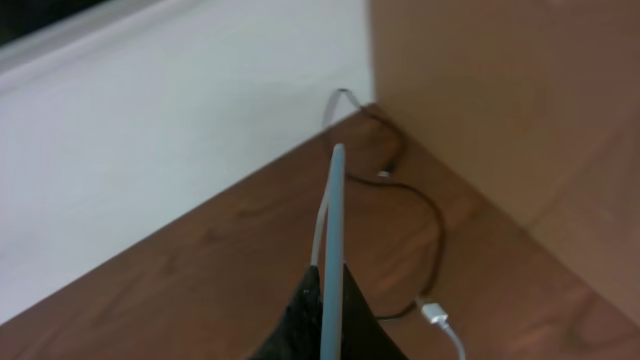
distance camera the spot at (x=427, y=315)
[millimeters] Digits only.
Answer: 501
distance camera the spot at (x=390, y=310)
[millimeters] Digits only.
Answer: 521
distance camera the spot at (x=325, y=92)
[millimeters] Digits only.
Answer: 667
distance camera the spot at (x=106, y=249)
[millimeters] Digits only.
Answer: 612
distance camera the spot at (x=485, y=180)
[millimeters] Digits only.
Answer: 578
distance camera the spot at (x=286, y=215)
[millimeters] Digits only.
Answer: 644
